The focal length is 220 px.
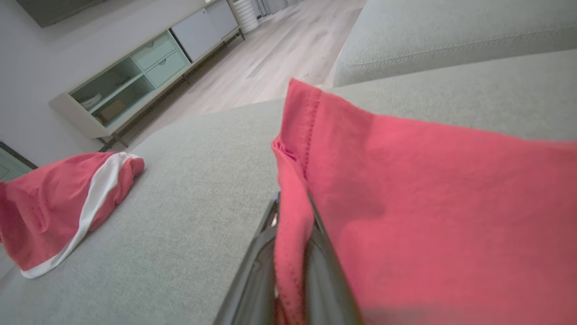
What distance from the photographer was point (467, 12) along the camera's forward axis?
343 millimetres

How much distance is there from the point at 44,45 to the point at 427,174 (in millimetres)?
2440

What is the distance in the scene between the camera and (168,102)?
6.976 ft

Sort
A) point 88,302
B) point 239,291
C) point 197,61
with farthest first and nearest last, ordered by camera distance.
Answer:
point 197,61, point 88,302, point 239,291

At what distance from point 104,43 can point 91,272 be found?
2.371 m

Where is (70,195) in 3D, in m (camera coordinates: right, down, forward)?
(-0.291, 0.019, 0.286)

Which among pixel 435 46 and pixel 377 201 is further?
pixel 435 46

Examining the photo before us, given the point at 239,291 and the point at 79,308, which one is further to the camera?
the point at 79,308

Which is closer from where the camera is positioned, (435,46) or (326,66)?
(435,46)

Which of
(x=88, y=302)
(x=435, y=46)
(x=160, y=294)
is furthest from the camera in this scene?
(x=435, y=46)

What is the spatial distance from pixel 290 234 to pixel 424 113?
18.7cm

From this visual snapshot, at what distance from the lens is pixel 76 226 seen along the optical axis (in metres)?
0.290

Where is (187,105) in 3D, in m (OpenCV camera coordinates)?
(-0.829, -0.620, 1.810)

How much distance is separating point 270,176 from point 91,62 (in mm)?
2358

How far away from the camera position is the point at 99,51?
5.734 feet

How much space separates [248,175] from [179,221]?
84 mm

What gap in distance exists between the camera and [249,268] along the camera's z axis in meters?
0.067

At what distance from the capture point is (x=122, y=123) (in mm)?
1646

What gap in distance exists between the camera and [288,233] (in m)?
0.074

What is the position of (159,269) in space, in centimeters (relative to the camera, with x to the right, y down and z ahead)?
(-11.5, 7.9, 19.5)

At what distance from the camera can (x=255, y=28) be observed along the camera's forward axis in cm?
291.4

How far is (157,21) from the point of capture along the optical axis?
2131 millimetres

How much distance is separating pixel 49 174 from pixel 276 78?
1.358 metres
